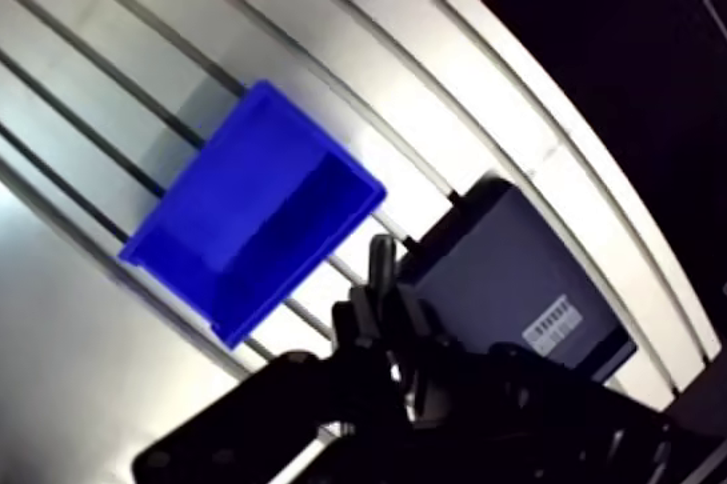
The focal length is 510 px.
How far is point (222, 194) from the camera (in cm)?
38.2
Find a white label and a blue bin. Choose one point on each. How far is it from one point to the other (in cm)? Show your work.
White label: at (558, 320), depth ≈ 39.9 cm
Blue bin: at (272, 195), depth ≈ 38.1 cm
Difference across the image ≈ 26.6 cm
Depth difference = 39.9 - 38.1 = 1.8 cm
Total distance = √(difference across the image² + depth difference²) = √(26.6² + 1.8²) = 26.7 cm
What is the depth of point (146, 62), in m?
0.35
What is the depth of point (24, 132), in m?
0.37
